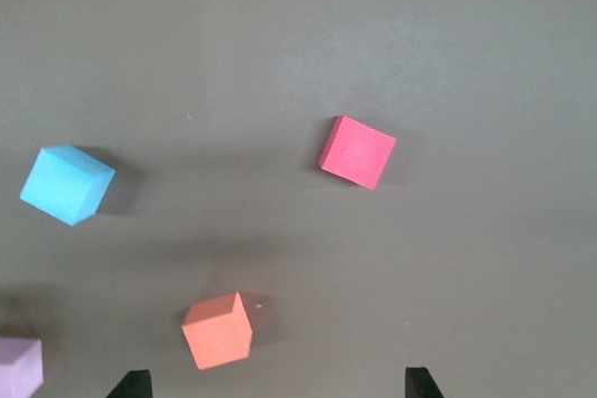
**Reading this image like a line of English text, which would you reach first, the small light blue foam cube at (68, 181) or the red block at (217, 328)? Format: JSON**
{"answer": "the small light blue foam cube"}

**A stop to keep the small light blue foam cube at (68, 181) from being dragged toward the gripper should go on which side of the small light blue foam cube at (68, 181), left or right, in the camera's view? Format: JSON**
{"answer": "right"}

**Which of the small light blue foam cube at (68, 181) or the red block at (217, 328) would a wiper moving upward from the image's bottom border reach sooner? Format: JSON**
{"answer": "the red block"}

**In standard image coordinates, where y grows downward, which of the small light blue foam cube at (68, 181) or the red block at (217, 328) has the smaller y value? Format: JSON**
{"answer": "the small light blue foam cube"}

